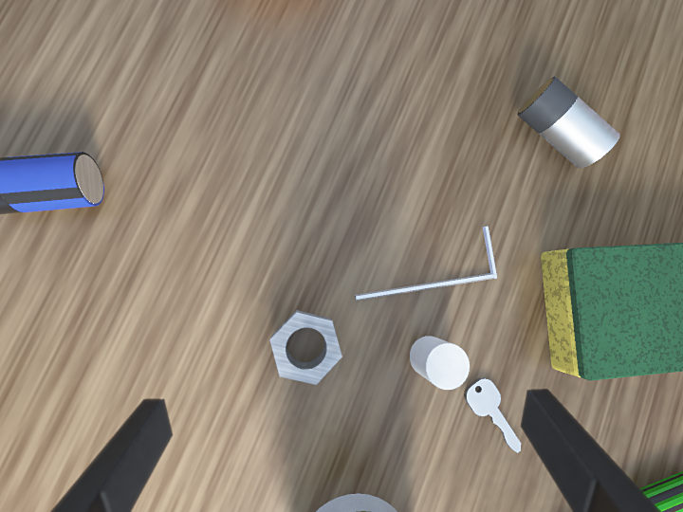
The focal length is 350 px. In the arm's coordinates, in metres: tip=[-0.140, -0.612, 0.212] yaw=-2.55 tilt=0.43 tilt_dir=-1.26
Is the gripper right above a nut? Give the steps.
Nut: pixel (309, 367)
Spot straight below the gripper: (317, 338)
Error right in the image ≈ -0.004 m
Error up in the image ≈ -0.012 m
Image right, in the arm's axes = (cos(yaw), sin(yaw)) = (cos(-2.55), sin(-2.55)) = (-0.830, -0.558)
Image up, in the arm's axes = (-sin(yaw), cos(yaw)) = (0.558, -0.830)
Move = error right × image right + error up × image up = -0.004 × (-0.830, -0.558) + (-0.012) × (0.558, -0.830) = (-0.003, 0.012) m
New position = tip + move = (-0.140, -0.612) + (-0.003, 0.012) = (-0.143, -0.600) m
Length of the move = √((-0.003)² + 0.012²) = 0.012 m
Lined up (within 0.02 m)? 0.012 < 0.02, so yes
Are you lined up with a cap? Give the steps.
Cap: pixel (439, 362)
Spot straight below the gripper: (317, 338)
Error right in the image ≈ 0.059 m
Error up in the image ≈ -0.009 m
Image right, in the arm's axes = (cos(yaw), sin(yaw)) = (cos(-2.55), sin(-2.55)) = (-0.830, -0.558)
Image up, in the arm's axes = (-sin(yaw), cos(yaw)) = (0.558, -0.830)
Move = error right × image right + error up × image up = 0.059 × (-0.830, -0.558) + (-0.009) × (0.558, -0.830) = (-0.054, -0.025) m
New position = tip + move = (-0.140, -0.612) + (-0.054, -0.025) = (-0.194, -0.637) m
Length of the move = √((-0.054)² + (-0.025)²) = 0.060 m
Lined up (within 0.02 m)? 0.060 ≥ 0.02, so no
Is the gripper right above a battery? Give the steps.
Battery: pixel (49, 182)
Spot straight below the gripper: (317, 338)
Error right in the image ≈ -0.121 m
Error up in the image ≈ 0.079 m
Image right, in the arm's axes = (cos(yaw), sin(yaw)) = (cos(-2.55), sin(-2.55)) = (-0.830, -0.558)
Image up, in the arm's axes = (-sin(yaw), cos(yaw)) = (0.558, -0.830)
Move = error right × image right + error up × image up = -0.121 × (-0.830, -0.558) + 0.079 × (0.558, -0.830) = (0.145, 0.002) m
New position = tip + move = (-0.140, -0.612) + (0.145, 0.002) = (0.005, -0.610) m
Length of the move = √(0.145² + 0.002²) = 0.145 m
Lined up (within 0.02 m)? 0.145 ≥ 0.02, so no
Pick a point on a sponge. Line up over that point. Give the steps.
Sponge: pixel (615, 310)
Spot straight below the gripper: (317, 338)
Error right in the image ≈ 0.157 m
Error up in the image ≈ 0.013 m
Image right, in the arm's axes = (cos(yaw), sin(yaw)) = (cos(-2.55), sin(-2.55)) = (-0.830, -0.558)
Image up, in the arm's axes = (-sin(yaw), cos(yaw)) = (0.558, -0.830)
Move = error right × image right + error up × image up = 0.157 × (-0.830, -0.558) + 0.013 × (0.558, -0.830) = (-0.123, -0.098) m
New position = tip + move = (-0.140, -0.612) + (-0.123, -0.098) = (-0.263, -0.710) m
Length of the move = √((-0.123)² + (-0.098)²) = 0.157 m
Lined up before the move (within 0.02 m)? 0.157 ≥ 0.02, so no
